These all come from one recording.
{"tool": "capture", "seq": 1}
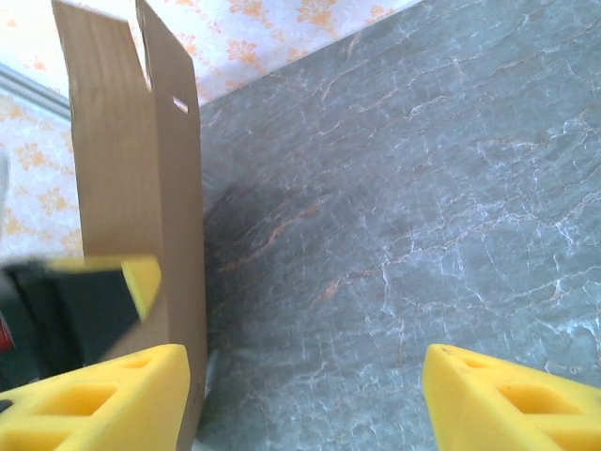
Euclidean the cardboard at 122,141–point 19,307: 10.9 cm.
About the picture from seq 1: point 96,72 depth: 21.5 cm.
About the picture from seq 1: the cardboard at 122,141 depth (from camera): 22.4 cm.
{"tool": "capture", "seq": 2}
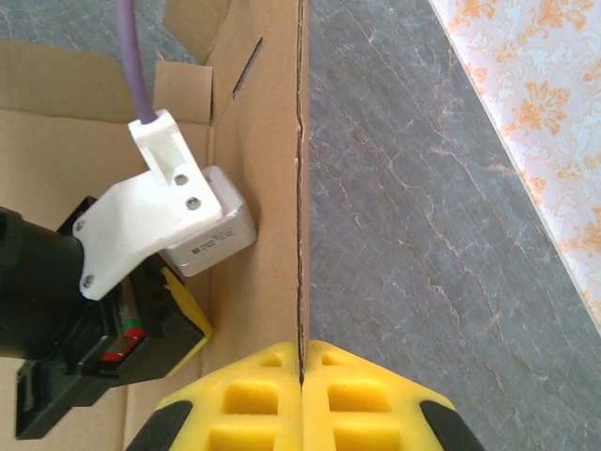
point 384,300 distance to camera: 30.4 cm.
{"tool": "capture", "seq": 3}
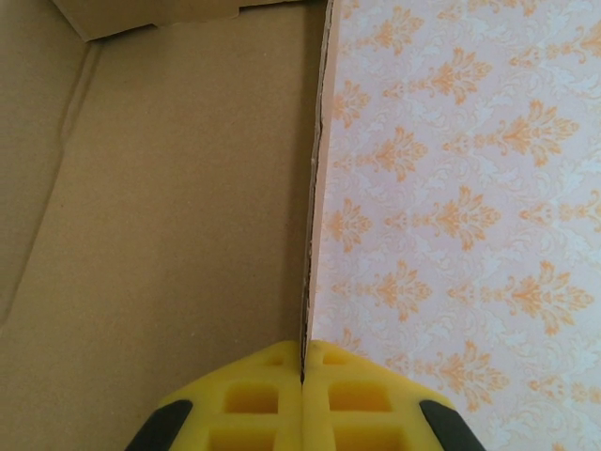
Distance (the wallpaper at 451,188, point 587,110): 12.3 cm.
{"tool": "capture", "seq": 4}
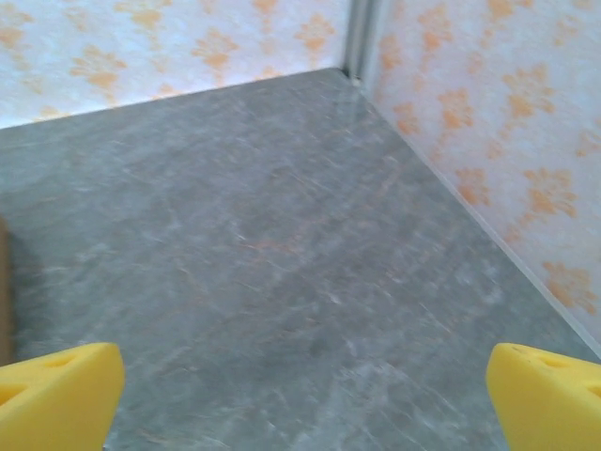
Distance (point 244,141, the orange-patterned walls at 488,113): 26.3 cm.
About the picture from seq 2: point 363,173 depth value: 33.3 cm.
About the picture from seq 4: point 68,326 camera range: 27.5 cm.
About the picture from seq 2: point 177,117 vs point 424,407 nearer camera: Point 424,407.
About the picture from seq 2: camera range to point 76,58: 25.2 cm.
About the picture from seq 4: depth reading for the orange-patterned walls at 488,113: 37.8 cm.
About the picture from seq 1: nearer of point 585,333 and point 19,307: Point 19,307.
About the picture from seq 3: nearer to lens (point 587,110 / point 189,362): Point 189,362.
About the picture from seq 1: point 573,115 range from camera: 29.4 cm.
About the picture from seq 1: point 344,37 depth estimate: 50.8 cm.
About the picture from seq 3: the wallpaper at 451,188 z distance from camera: 35.5 cm.
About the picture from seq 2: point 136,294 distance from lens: 16.8 cm.
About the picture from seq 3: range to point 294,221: 14.9 cm.
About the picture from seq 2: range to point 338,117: 34.2 cm.
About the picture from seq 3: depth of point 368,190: 40.2 cm.
